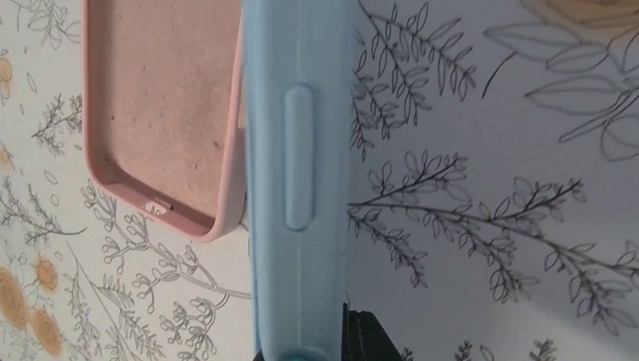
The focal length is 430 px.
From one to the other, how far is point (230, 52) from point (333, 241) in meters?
0.088

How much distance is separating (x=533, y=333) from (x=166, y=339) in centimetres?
14.7

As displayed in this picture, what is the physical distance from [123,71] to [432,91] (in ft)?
0.394

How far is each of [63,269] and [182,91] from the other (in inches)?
5.24

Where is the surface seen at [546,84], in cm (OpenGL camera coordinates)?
(5.0, 2.1, -9.4)

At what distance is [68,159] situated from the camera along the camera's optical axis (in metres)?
0.196

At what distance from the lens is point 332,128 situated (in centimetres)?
6.0

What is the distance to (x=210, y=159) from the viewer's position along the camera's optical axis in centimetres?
14.7

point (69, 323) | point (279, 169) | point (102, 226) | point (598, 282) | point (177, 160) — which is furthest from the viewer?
point (69, 323)

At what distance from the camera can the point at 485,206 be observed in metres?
0.106

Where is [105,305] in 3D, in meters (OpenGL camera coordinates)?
(-0.104, -0.061, -0.204)

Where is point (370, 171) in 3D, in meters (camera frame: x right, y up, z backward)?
(0.014, 0.003, -0.120)

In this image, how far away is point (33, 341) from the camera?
0.833 ft

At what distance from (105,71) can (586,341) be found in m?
0.179

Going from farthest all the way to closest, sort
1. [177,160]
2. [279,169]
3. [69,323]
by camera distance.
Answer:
1. [69,323]
2. [177,160]
3. [279,169]

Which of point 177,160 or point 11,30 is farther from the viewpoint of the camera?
point 11,30

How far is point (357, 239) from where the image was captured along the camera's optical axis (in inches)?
4.96

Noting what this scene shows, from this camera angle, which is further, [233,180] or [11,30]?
[11,30]

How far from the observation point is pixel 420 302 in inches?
4.71

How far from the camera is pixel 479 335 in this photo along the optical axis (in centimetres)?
11.3

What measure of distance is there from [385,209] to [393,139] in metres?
0.020

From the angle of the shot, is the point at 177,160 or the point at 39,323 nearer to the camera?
the point at 177,160

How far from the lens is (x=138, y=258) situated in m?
0.183
